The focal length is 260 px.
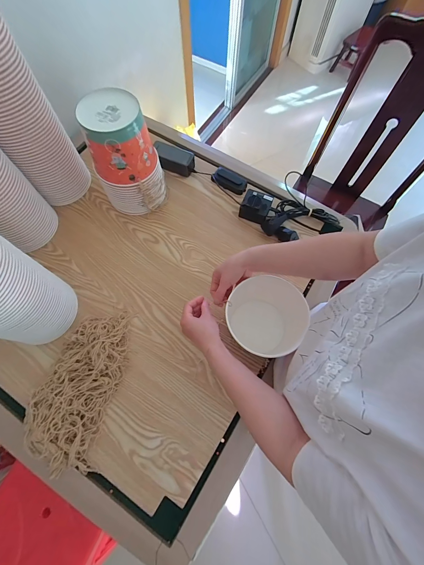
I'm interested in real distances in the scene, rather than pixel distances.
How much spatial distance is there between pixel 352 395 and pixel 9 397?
0.676m

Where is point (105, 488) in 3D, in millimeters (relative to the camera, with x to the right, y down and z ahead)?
(-211, 407, 512)

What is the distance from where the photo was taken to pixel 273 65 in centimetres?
214.0

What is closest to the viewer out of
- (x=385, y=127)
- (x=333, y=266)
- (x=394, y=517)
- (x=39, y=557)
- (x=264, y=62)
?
(x=394, y=517)

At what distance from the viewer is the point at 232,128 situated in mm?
1923

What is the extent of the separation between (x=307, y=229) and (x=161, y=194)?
0.424 metres

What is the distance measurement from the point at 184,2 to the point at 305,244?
1263 millimetres

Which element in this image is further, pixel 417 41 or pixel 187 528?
pixel 417 41

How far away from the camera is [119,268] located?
0.679 m

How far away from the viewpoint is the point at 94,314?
62.9 centimetres

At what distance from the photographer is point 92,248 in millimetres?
699

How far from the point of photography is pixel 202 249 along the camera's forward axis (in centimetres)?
70.4

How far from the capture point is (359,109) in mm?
2010

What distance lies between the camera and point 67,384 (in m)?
0.524

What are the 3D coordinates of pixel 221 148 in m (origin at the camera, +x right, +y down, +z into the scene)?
(0.077, -1.045, 2.023)

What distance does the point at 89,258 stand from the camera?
2.254 feet

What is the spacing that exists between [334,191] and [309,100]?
133.3 centimetres

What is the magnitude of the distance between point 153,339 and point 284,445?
36.0cm

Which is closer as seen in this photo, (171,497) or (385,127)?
(171,497)

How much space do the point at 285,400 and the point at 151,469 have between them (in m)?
0.324

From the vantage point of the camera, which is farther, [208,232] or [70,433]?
[208,232]

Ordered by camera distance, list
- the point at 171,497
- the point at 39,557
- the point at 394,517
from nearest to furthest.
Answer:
1. the point at 394,517
2. the point at 171,497
3. the point at 39,557

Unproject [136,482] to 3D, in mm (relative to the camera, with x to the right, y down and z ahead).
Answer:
(-151, 398, 514)
